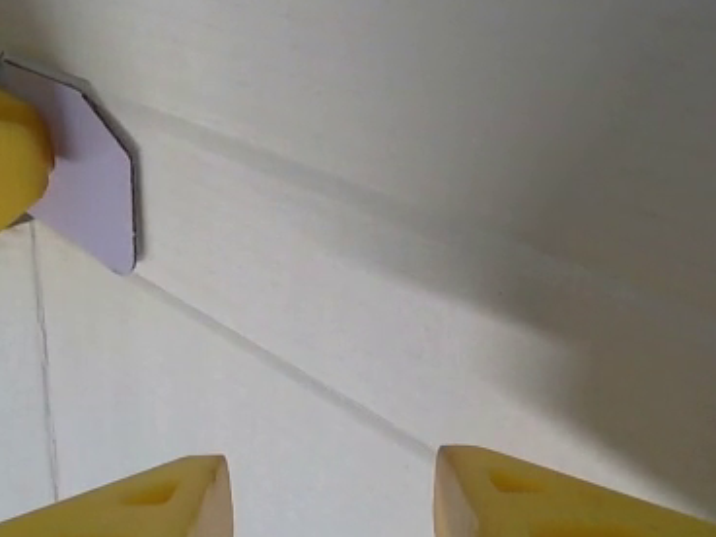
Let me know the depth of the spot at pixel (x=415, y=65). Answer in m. around 0.100 meters
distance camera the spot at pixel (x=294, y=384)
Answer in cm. around 14.1 centimeters
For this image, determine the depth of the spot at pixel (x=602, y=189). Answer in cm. around 9.0 centimeters
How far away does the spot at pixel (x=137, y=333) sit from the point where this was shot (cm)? around 17.1 centimeters
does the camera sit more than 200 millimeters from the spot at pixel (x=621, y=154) no
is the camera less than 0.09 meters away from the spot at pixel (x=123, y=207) no
